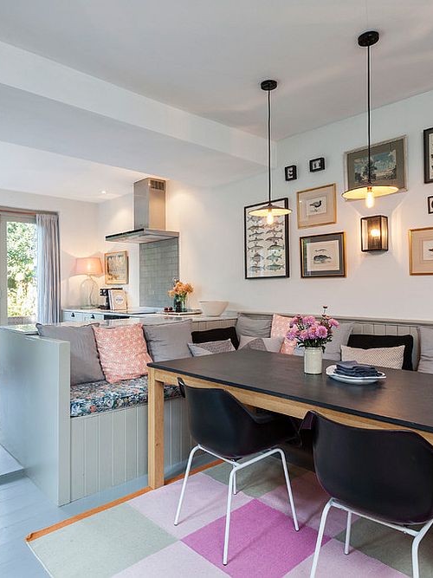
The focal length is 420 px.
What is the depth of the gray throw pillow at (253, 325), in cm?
408.6
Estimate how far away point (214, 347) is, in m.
3.515
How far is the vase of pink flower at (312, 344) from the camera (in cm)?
214.8
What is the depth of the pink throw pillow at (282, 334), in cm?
386.9
